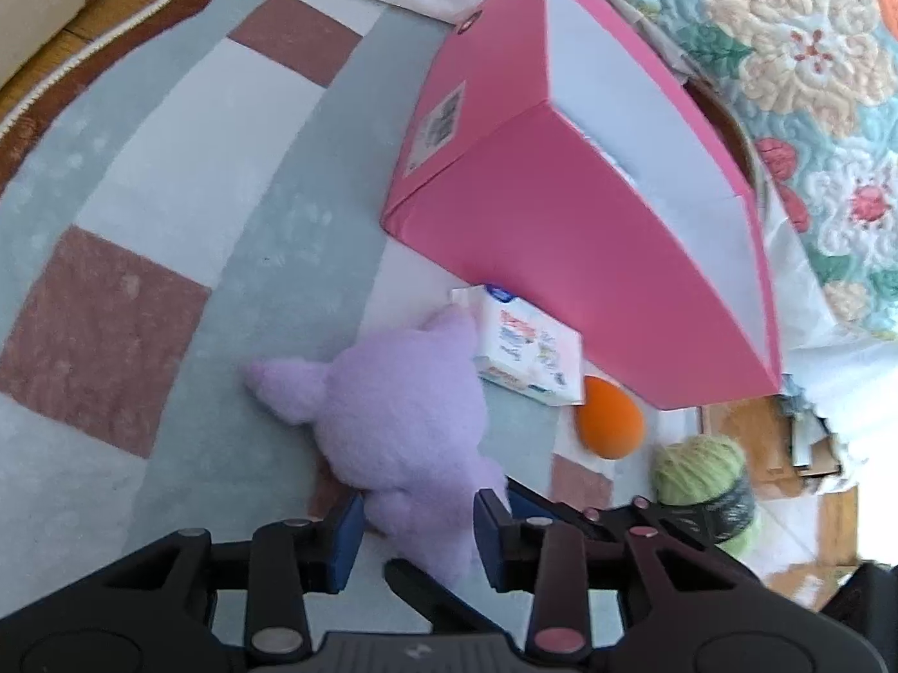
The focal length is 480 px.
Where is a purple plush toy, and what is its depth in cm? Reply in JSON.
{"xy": [394, 412], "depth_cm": 16.4}
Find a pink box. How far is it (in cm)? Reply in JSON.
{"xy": [558, 170], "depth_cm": 16.6}
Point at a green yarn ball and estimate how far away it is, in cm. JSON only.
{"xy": [698, 470], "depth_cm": 30.1}
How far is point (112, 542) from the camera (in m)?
0.130
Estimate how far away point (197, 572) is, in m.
0.078
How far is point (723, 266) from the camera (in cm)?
35.3
